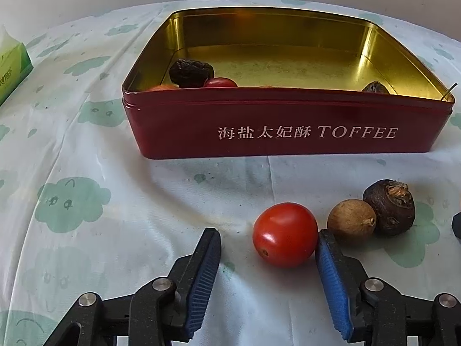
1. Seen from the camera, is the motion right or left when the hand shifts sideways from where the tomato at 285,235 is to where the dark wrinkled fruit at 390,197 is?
right
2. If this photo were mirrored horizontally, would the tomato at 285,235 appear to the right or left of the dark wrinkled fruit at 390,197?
right
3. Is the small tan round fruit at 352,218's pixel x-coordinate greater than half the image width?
yes
